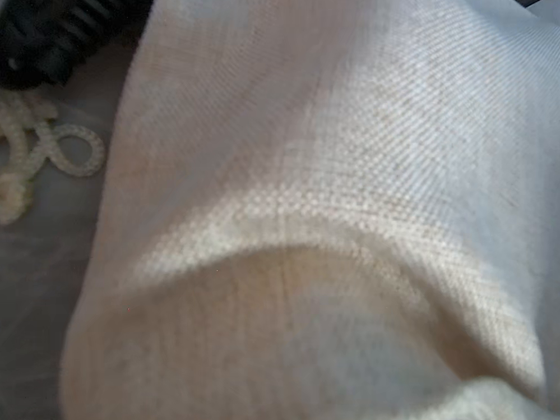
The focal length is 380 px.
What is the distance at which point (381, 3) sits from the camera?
88 millimetres

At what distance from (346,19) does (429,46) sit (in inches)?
0.84

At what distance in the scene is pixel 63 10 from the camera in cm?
9.7

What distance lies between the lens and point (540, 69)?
0.112 m

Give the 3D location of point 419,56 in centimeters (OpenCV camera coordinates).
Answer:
(3.3, -3.4, 8.2)

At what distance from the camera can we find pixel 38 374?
0.127 meters

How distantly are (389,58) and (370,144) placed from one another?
22mm

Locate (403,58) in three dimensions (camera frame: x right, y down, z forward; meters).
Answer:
(0.028, -0.033, 0.080)

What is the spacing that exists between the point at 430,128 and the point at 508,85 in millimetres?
44

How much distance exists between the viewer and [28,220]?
12.7 centimetres

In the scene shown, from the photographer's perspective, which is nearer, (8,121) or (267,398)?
(267,398)

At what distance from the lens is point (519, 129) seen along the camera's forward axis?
0.321 ft

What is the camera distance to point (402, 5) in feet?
0.288

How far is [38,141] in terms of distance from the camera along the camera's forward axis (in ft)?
0.410

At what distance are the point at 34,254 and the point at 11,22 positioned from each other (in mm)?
61

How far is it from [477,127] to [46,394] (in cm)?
13.7

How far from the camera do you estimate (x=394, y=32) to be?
0.083 m

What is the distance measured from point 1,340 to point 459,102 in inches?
5.32

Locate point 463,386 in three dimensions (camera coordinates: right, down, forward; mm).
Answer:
(30, 27, 60)
